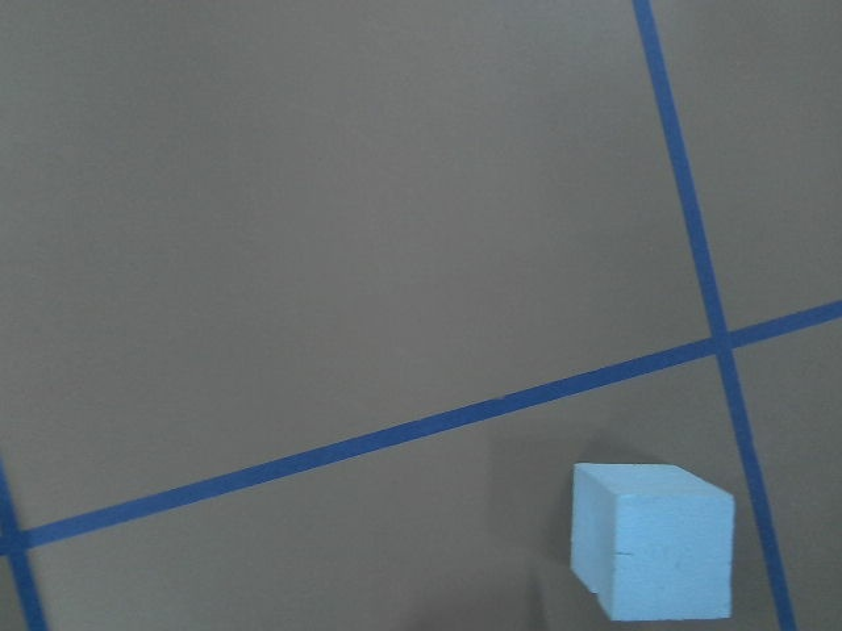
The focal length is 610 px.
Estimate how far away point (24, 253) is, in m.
0.32
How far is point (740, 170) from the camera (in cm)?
35.2
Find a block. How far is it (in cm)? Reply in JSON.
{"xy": [653, 526], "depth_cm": 28.6}
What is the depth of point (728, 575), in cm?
28.9
